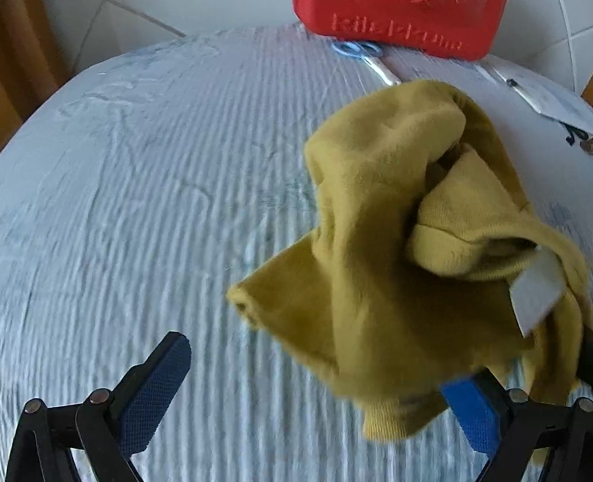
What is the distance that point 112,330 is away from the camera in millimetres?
146

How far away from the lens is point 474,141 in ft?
0.668

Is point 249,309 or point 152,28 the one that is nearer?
point 249,309

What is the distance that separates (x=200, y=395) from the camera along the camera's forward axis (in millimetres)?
130

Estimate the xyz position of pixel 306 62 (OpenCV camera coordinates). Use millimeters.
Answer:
(10, -215, 296)

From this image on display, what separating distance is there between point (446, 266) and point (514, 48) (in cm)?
82.1

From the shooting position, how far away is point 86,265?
168mm

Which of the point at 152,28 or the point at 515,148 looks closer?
the point at 515,148

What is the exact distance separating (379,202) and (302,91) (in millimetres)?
217

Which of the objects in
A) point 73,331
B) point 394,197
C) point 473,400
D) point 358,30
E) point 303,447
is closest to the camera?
point 473,400

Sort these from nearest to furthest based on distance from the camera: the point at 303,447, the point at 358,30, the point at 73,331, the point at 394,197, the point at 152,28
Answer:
the point at 394,197
the point at 303,447
the point at 73,331
the point at 358,30
the point at 152,28

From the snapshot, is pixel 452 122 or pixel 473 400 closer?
pixel 473 400

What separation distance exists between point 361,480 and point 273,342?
0.091 metres

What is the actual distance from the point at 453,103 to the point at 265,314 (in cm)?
19.4

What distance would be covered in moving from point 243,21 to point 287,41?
0.773ft

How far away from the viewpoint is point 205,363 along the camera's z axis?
0.139 m

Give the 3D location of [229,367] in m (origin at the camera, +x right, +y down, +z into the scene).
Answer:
(-0.036, 0.067, 0.138)

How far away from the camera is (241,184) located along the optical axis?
199 millimetres

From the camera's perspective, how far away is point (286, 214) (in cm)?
18.6

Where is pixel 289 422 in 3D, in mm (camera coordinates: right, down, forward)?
(-4, 92, 124)

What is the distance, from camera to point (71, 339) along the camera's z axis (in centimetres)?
14.1

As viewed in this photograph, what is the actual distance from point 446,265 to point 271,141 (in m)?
0.178

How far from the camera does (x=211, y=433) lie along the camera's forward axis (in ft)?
0.393
